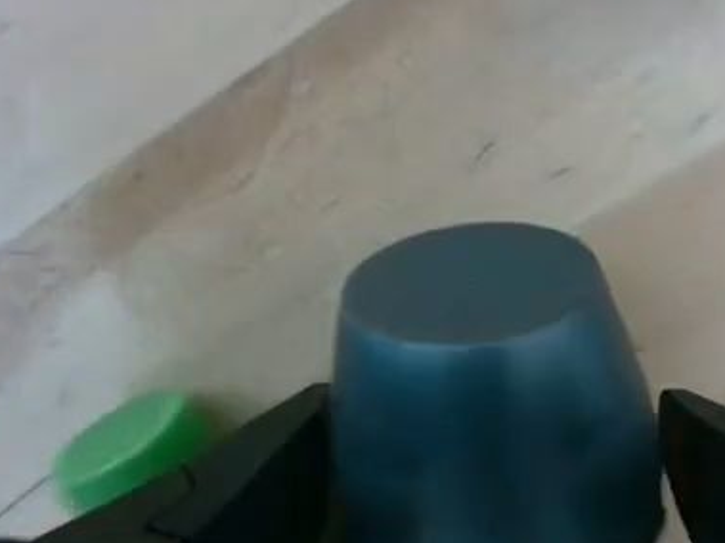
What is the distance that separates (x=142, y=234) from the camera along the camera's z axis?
0.354 feet

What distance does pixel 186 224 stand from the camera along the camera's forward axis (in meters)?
0.11

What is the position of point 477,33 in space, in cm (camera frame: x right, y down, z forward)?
(1.8, -3.6, 9.4)

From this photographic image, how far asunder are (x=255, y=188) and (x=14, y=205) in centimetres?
3.8

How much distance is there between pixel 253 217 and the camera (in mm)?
106

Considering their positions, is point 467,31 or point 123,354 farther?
point 123,354

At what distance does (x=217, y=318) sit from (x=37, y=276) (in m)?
0.03

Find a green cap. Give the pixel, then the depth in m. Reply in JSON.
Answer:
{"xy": [129, 450], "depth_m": 0.101}

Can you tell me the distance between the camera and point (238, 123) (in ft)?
0.33

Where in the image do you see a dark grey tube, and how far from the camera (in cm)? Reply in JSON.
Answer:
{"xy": [486, 434], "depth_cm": 8.0}

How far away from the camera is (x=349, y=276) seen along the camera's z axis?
110mm

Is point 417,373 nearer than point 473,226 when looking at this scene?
Yes

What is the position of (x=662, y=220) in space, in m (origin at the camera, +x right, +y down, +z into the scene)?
(0.053, -0.009, 0.104)

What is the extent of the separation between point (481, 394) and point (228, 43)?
0.207 ft

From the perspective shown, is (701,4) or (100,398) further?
(100,398)

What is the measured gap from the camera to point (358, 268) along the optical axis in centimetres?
10.1

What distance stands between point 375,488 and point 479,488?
15mm

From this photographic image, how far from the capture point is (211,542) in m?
0.06

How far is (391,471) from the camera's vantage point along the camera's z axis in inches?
3.35
